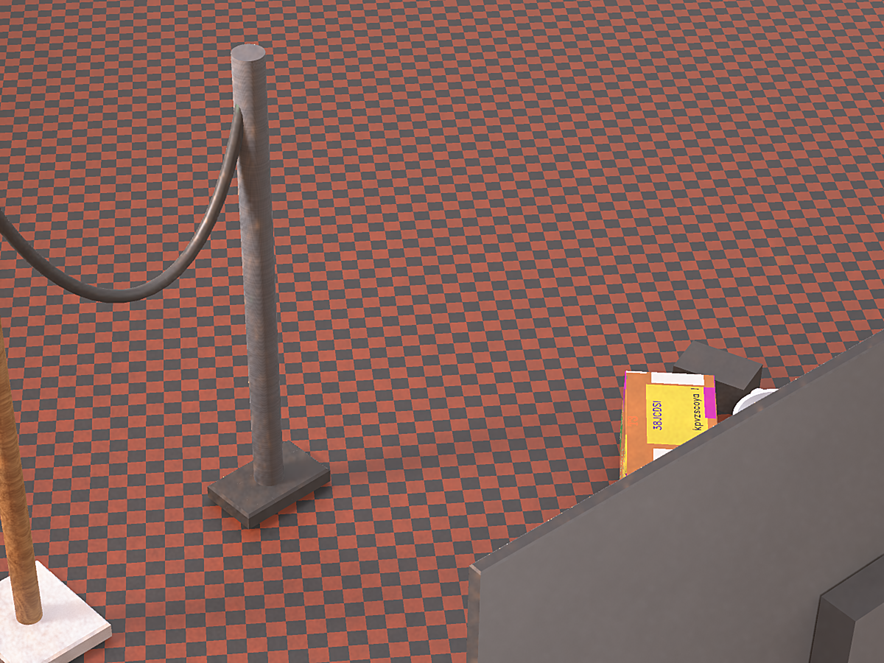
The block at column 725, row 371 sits 1.7 meters from the camera.
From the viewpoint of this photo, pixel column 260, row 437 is 1.6 meters away.
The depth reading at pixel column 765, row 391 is 1.6 meters.
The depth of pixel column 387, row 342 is 1.8 meters.
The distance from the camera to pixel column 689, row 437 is 1.6 meters.
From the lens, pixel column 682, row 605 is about 1.1 meters away.
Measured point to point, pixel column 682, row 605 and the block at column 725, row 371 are 0.7 meters apart.
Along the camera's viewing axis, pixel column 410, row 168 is 2.0 meters out.
